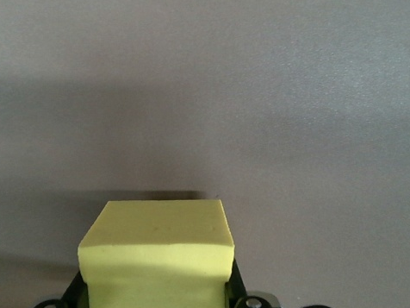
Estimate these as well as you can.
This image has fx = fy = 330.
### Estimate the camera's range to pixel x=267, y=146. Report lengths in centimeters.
About 20.2 cm.

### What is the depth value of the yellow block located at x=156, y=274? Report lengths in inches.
About 5.1 in.

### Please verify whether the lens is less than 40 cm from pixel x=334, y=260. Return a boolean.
True

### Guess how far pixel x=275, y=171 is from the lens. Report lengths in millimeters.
About 205 mm.

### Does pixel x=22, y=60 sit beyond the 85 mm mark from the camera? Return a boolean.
True

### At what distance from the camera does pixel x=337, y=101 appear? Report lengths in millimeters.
About 197 mm.

